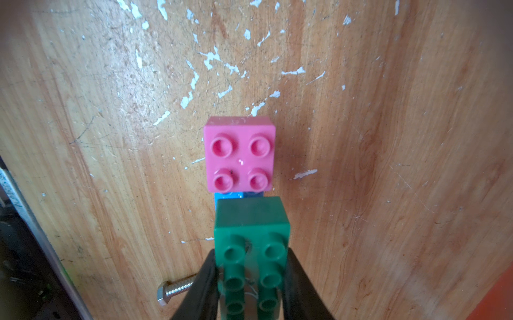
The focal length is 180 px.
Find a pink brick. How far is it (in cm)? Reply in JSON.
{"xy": [238, 153], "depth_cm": 8.2}
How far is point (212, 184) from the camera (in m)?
0.084
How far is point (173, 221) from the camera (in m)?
0.213
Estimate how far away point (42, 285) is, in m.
0.226
